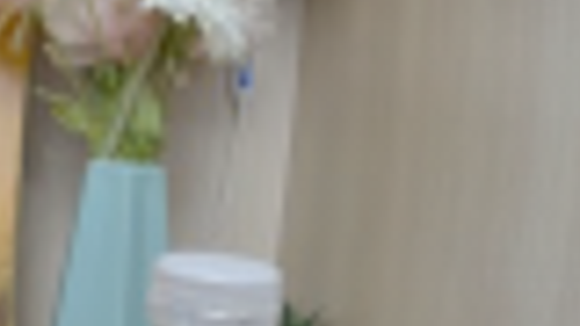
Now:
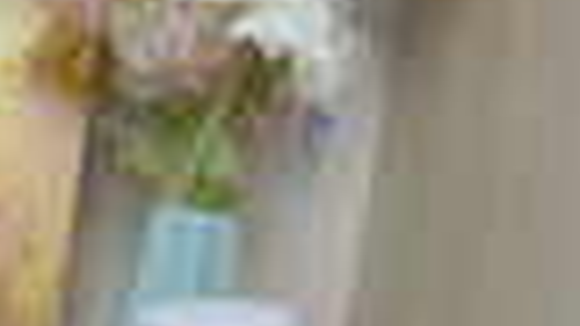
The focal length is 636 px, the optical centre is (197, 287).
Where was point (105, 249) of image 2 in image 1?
[51, 207]
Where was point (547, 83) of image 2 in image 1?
[432, 25]
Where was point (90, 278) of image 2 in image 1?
[40, 235]
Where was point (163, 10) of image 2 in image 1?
out of view
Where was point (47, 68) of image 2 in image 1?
out of view
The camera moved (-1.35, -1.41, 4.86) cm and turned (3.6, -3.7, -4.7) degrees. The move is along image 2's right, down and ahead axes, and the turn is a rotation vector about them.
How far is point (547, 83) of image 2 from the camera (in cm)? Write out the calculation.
In image 1: (432, 25)
Lens distortion: too large to triangulate
Estimated depth ≈ 29.9 cm
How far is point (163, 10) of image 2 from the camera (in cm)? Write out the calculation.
In image 1: out of view, so can't triangulate
Estimated depth ≈ 34.4 cm
